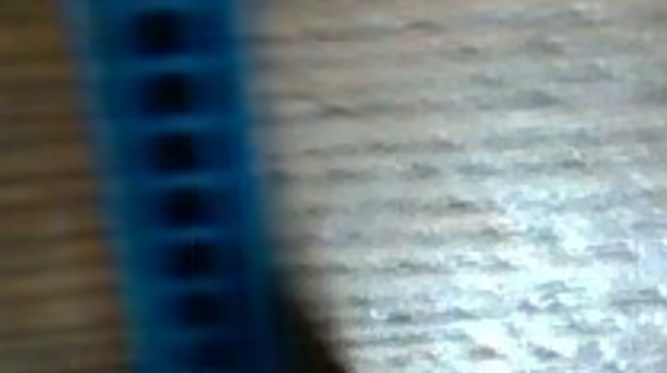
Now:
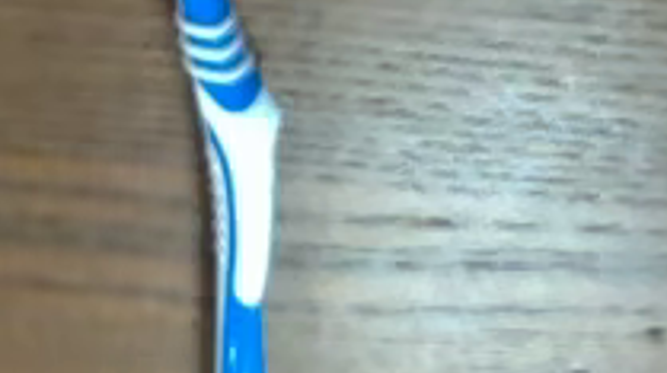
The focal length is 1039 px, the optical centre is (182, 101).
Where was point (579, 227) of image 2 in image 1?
out of view
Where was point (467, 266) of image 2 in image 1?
out of view
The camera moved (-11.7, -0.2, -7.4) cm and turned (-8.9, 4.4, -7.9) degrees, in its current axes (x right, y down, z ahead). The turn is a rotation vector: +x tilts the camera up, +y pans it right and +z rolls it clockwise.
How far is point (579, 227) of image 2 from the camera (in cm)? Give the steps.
Same point in image 1: out of view, so can't triangulate
Depth by eye: about 17.2 cm
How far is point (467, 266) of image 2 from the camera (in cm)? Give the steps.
Same point in image 1: out of view, so can't triangulate
Depth by eye: about 17.5 cm
